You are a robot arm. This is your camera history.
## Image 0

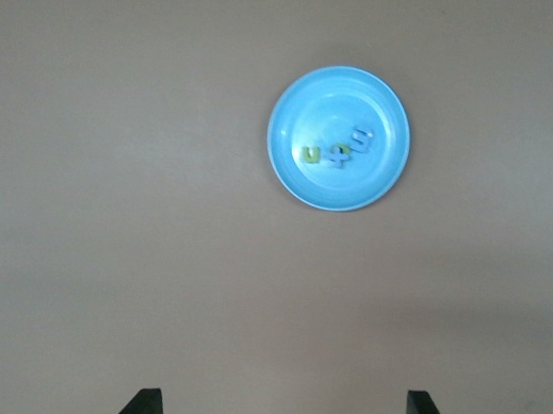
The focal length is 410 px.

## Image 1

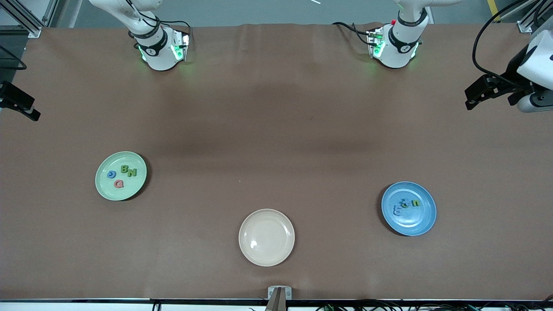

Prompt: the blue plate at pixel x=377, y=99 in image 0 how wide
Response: 20.2 cm

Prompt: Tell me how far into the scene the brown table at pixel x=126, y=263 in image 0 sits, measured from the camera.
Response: 66.0 cm

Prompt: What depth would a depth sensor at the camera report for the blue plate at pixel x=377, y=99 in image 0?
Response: 58.3 cm

